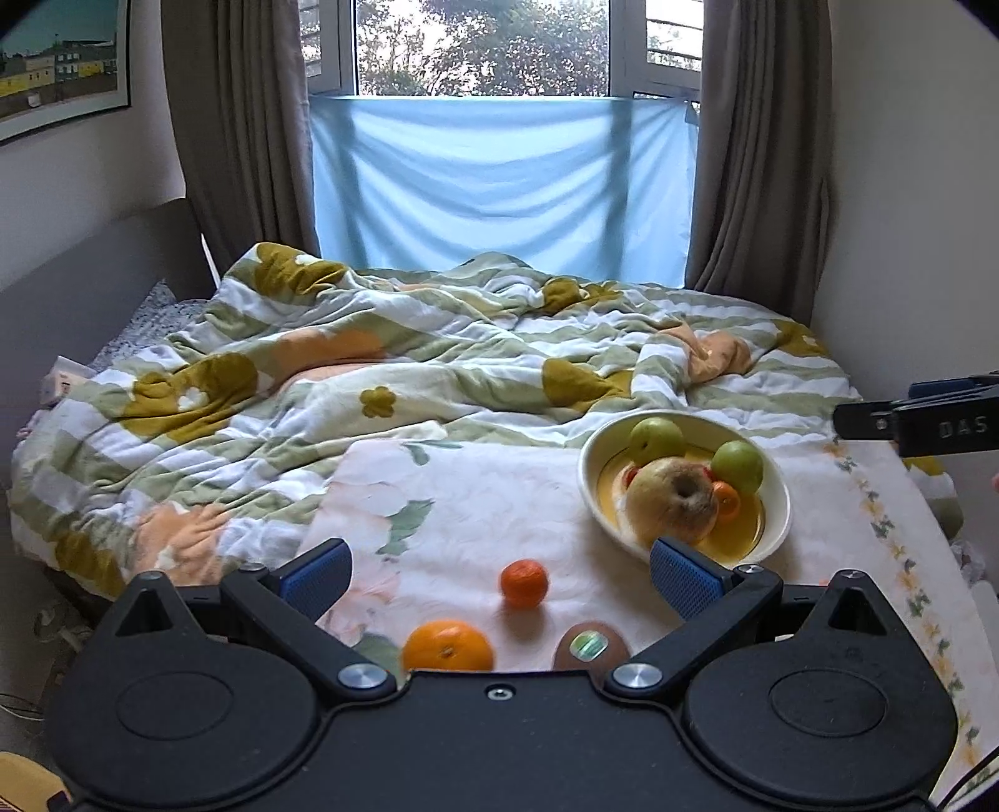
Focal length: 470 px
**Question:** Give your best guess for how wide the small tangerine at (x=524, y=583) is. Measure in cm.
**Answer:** 3.6 cm.

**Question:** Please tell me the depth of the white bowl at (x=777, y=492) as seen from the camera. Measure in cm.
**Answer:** 36.8 cm.

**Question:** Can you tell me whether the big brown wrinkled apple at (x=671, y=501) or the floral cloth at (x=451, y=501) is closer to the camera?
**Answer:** The big brown wrinkled apple.

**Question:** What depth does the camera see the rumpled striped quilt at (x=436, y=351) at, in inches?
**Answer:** 37.3 in.

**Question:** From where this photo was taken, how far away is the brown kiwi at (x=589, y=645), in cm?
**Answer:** 25.6 cm.

